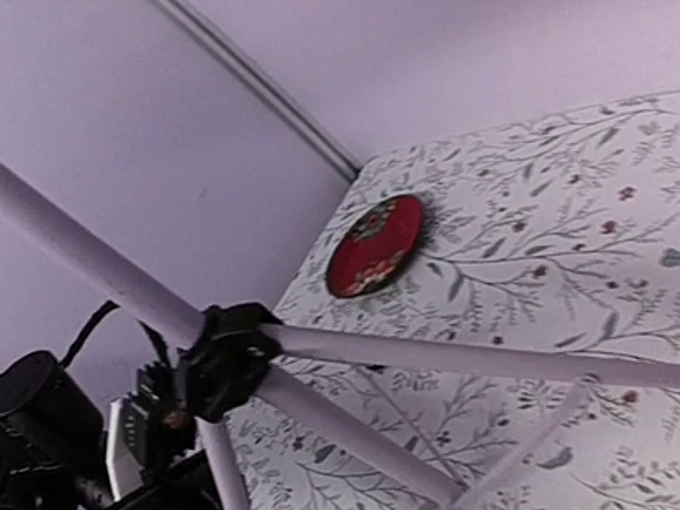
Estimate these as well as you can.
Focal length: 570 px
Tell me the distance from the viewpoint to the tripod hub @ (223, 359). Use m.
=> 0.232
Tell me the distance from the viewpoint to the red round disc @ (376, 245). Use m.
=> 0.710
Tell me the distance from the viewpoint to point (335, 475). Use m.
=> 0.507
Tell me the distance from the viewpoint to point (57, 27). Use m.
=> 0.710
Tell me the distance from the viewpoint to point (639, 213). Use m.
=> 0.437
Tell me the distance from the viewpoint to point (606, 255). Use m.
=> 0.439
